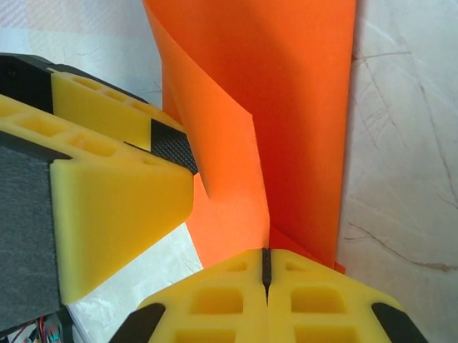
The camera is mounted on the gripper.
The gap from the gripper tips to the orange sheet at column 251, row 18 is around 0.07 metres.
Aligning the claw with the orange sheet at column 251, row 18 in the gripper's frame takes 0.01 metres left and 0.06 metres up.
